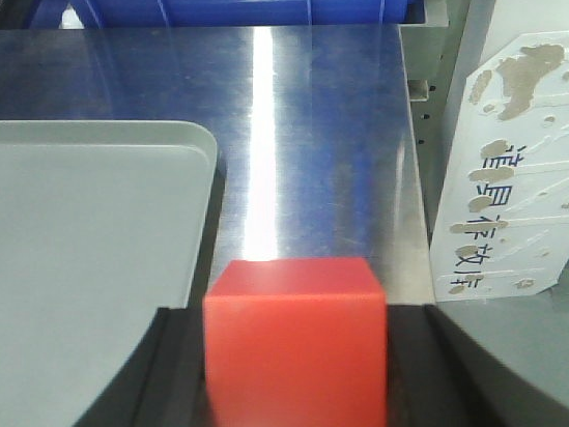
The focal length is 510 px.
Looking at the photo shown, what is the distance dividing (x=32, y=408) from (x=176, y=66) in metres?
0.290

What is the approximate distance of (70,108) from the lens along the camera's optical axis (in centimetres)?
42.0

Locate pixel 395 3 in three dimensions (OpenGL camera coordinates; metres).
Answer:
(0.098, 0.187, -0.452)

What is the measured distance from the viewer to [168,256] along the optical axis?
1.047ft

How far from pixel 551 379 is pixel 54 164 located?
1.011m

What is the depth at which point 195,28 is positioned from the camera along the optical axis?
0.480 metres

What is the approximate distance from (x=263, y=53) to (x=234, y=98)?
0.063m

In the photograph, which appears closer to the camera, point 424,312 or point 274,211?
point 424,312

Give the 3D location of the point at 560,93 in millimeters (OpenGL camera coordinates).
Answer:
(398, 173, -736)

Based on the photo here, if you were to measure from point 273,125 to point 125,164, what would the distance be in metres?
0.111

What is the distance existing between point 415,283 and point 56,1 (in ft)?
1.666

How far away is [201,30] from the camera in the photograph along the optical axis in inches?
18.75

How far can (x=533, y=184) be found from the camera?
0.872 metres

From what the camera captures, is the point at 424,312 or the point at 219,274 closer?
the point at 424,312

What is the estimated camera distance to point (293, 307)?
9.2cm

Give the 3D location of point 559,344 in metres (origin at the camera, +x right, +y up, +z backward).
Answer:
(0.563, -0.269, -1.055)

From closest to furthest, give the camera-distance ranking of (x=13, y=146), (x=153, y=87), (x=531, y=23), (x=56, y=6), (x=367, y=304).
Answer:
1. (x=367, y=304)
2. (x=13, y=146)
3. (x=153, y=87)
4. (x=56, y=6)
5. (x=531, y=23)

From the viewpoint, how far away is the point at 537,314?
1099mm

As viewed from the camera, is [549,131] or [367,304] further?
[549,131]

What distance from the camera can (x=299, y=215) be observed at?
0.337 metres

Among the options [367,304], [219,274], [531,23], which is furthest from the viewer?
[531,23]

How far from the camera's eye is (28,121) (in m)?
0.375

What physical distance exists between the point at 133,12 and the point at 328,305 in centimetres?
47.8
